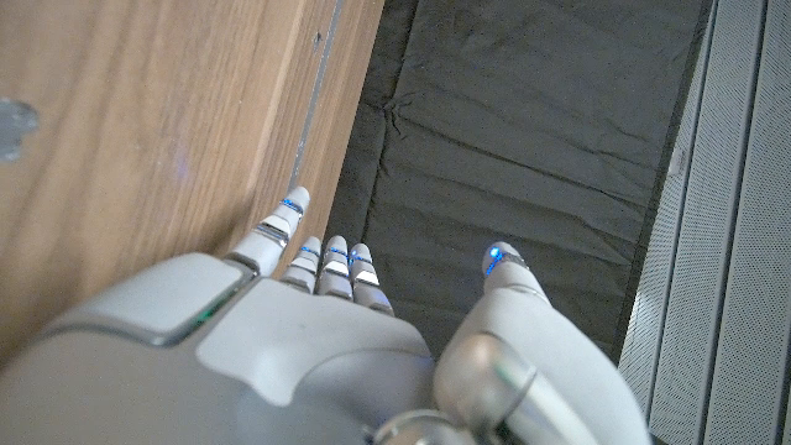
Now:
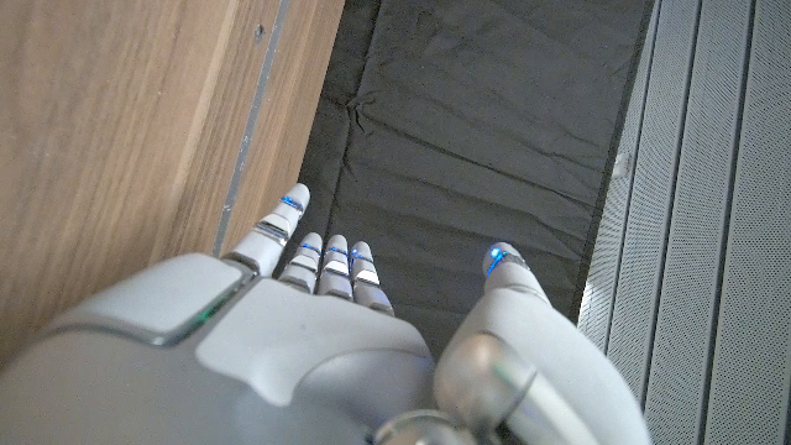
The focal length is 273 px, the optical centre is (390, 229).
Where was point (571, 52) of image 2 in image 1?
[620, 42]
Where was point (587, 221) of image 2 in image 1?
[639, 223]
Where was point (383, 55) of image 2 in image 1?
[420, 56]
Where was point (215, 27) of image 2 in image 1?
[284, 37]
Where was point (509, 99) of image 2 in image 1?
[551, 95]
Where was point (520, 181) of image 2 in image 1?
[564, 180]
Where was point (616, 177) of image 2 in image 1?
[669, 175]
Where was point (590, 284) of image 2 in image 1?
[640, 291]
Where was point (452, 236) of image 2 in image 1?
[490, 239]
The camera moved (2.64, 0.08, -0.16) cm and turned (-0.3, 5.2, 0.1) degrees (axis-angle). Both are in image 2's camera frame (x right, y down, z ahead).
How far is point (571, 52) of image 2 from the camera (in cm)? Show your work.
In image 1: (620, 42)
Lens distortion: small, but non-square pixels can throw off triangulation
Depth by eye ≈ 79.3 cm
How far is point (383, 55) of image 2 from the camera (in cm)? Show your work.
In image 1: (420, 56)
Lens distortion: small, but non-square pixels can throw off triangulation
Depth by eye ≈ 66.2 cm
